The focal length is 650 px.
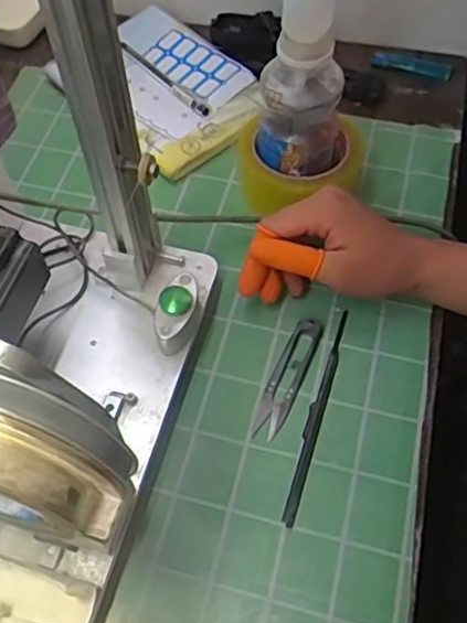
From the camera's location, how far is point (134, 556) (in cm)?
41.9

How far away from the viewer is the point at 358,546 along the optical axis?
0.42 meters

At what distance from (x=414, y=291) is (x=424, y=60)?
0.28 m

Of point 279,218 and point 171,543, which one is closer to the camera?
point 171,543

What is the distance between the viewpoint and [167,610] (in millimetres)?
400

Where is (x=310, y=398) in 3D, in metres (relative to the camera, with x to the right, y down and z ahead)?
(0.055, 0.063, 0.470)

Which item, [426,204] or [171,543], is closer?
[171,543]

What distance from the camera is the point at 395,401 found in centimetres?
47.1

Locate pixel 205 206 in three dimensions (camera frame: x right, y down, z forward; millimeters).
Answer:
(-25, -94, 587)

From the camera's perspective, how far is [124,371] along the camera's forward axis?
18.47 inches

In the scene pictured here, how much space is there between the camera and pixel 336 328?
0.50 meters

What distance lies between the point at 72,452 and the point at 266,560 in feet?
0.66

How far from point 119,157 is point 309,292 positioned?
0.19 meters

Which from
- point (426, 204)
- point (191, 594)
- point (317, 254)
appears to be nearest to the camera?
point (191, 594)

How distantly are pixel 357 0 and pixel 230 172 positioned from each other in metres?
0.24

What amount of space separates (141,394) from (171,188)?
0.21 meters

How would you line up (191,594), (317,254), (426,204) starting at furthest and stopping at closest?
(426,204), (317,254), (191,594)

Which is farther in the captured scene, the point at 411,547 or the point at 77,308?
the point at 77,308

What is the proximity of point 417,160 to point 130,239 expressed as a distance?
0.915 ft

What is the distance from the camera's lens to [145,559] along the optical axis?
0.42 meters

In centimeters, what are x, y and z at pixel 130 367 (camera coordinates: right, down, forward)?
(-7.5, 4.1, 47.0)

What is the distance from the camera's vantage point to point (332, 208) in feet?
1.53

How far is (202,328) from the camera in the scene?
506 millimetres
